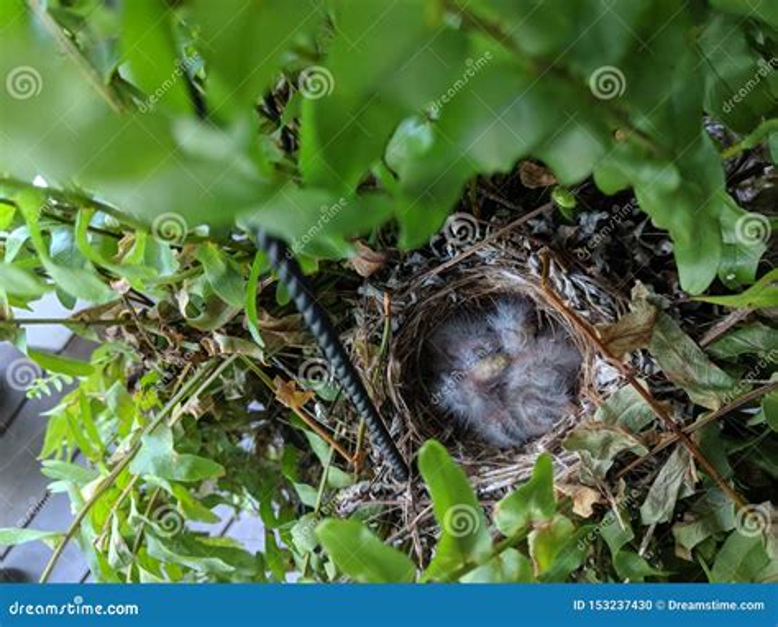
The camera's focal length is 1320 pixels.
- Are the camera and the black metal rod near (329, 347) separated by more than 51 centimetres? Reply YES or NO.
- NO.
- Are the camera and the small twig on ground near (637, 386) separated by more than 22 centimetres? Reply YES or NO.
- YES.
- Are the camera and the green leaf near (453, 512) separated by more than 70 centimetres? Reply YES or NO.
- NO.
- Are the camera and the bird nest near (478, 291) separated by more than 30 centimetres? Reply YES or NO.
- YES.
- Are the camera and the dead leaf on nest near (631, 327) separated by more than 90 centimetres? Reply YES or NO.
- NO.
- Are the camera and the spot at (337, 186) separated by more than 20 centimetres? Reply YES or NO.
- YES.
